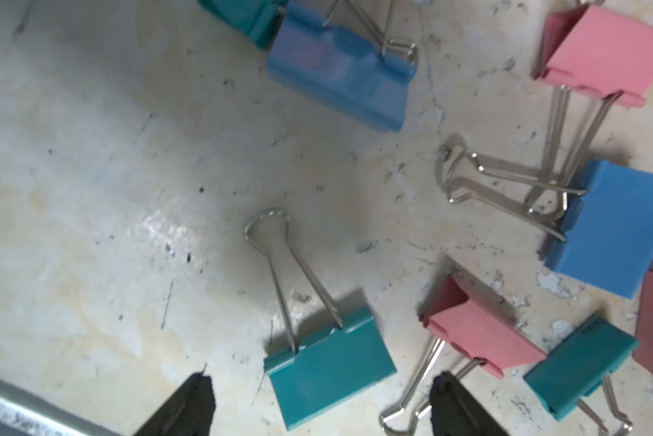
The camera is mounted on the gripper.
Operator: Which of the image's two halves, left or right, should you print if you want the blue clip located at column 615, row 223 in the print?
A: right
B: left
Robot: A
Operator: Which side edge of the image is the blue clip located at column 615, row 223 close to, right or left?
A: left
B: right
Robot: B
